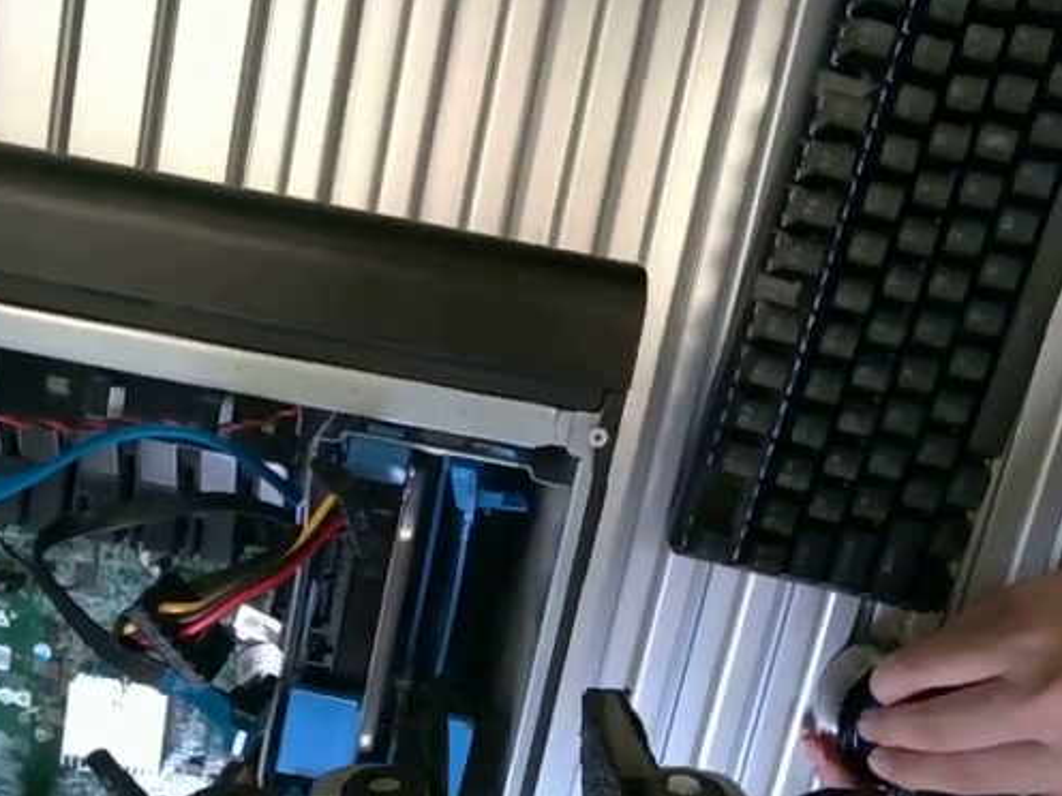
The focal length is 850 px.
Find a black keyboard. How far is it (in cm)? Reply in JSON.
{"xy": [975, 86], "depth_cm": 32.4}
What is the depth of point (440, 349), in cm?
20.5
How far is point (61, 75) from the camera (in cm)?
36.2
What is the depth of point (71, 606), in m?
0.212
